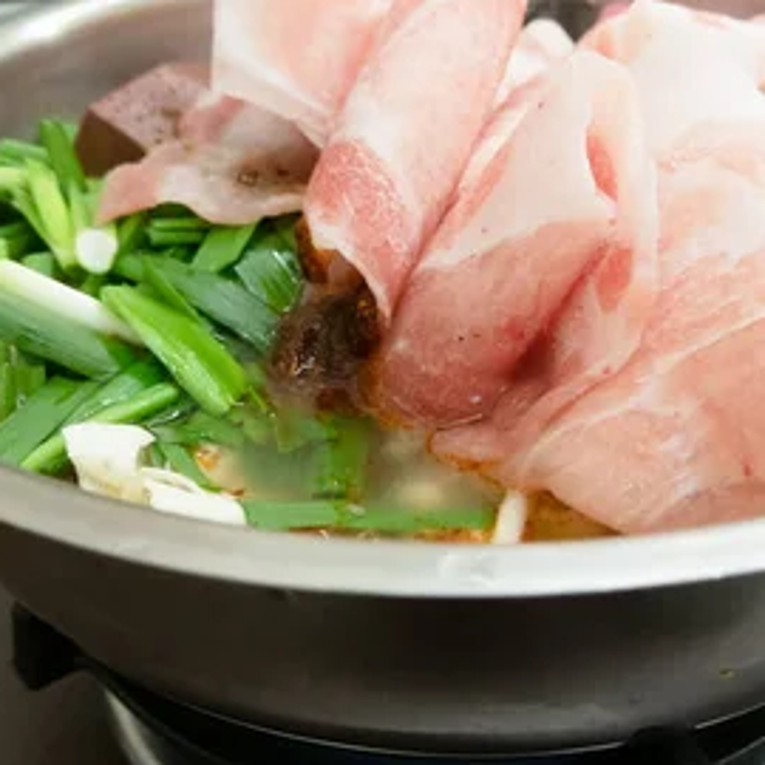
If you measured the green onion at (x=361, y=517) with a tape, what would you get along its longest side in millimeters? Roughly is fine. roughly 46 mm
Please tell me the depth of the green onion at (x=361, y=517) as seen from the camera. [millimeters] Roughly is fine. roughly 342 mm
